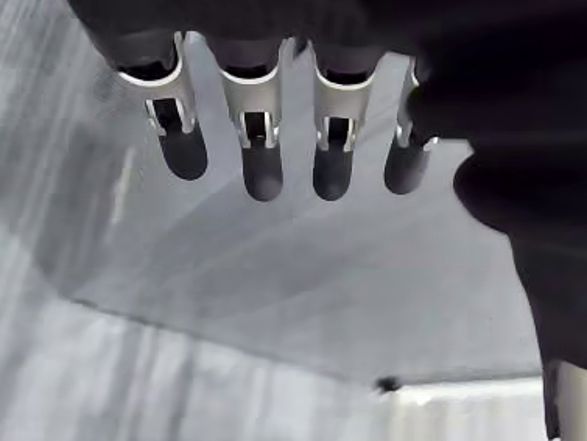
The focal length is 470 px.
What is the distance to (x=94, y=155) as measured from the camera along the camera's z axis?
64.5cm

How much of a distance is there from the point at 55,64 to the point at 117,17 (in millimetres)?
644

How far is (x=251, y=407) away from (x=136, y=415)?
154 mm

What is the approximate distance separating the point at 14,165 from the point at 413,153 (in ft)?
1.865

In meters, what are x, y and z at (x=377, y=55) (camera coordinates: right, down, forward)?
(0.020, -0.039, 0.113)

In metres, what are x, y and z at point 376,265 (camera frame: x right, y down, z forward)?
(0.065, 0.036, 0.364)

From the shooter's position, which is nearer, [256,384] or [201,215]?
[201,215]

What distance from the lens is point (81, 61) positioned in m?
0.674

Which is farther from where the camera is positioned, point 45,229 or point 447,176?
point 45,229

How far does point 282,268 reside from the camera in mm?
399

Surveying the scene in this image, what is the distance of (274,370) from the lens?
27.38 inches

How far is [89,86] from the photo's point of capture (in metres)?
0.668

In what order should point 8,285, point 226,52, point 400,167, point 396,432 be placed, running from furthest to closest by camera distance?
point 396,432 → point 8,285 → point 400,167 → point 226,52

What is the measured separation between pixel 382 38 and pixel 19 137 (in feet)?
2.072

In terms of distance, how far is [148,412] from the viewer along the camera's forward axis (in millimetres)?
583

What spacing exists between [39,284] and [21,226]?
0.068 metres

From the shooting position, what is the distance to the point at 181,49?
0.119 m

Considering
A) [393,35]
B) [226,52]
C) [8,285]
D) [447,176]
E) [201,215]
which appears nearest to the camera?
[393,35]

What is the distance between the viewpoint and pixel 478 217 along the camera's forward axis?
0.228ft

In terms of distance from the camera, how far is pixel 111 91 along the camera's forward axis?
2.241ft

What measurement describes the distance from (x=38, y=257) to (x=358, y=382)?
503mm

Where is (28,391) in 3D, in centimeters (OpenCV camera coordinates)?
(-27.9, 18.4, 52.9)
